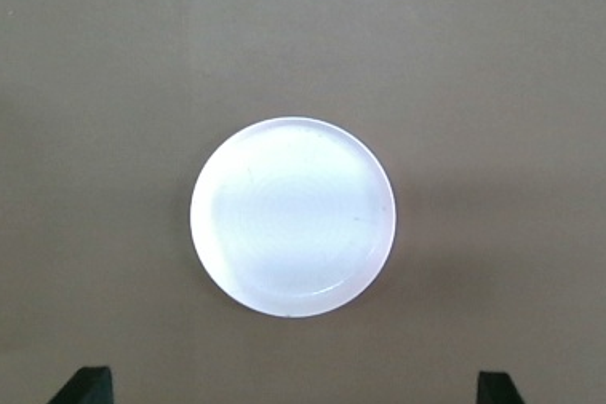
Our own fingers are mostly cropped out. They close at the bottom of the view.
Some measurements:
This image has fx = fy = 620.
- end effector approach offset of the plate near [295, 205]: 410mm
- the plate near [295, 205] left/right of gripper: left
